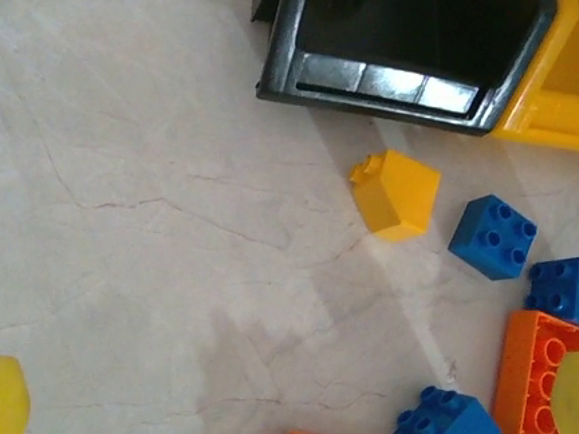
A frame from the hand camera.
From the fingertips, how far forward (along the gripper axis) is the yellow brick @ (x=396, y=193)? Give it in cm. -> Estimated 14.2 cm.
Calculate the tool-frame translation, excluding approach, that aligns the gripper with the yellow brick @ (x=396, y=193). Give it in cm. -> The gripper should go 4.9 cm right and 3.5 cm down.
